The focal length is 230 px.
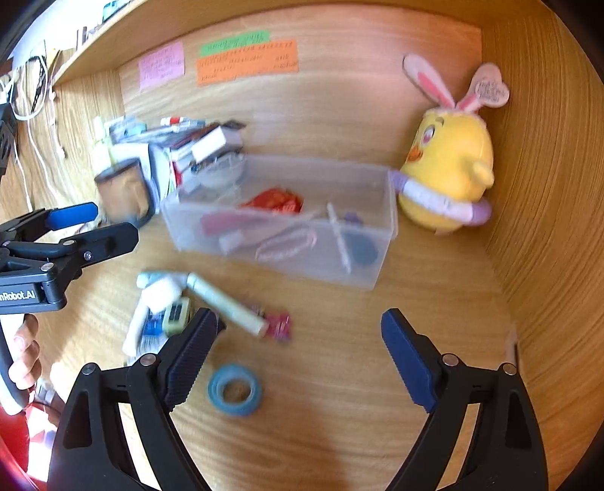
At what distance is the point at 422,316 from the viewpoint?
19.9 centimetres

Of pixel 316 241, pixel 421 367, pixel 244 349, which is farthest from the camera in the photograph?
pixel 316 241

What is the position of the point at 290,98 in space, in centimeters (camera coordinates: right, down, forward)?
(-1.3, -26.9, 35.0)

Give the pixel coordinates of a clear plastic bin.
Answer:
(372,270)

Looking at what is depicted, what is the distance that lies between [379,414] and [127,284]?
0.316m

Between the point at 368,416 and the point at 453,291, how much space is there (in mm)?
167

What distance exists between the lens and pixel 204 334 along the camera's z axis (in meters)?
0.093

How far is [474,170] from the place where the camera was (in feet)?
0.570

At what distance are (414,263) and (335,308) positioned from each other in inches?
4.66

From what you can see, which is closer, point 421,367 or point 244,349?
point 421,367

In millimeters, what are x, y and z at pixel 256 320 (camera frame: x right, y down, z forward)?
(-36, 60, 192)

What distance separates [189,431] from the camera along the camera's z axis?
12.5 centimetres

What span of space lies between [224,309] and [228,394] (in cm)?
8.1

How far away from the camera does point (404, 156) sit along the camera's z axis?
36.4 cm

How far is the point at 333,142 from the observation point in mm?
385

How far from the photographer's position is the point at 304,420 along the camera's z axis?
137mm

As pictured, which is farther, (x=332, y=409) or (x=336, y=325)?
(x=336, y=325)

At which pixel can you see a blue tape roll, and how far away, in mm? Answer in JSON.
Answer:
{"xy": [235, 390], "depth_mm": 156}

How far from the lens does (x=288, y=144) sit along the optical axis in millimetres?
407

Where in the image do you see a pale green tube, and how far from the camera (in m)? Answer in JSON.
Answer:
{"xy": [227, 304], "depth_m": 0.207}
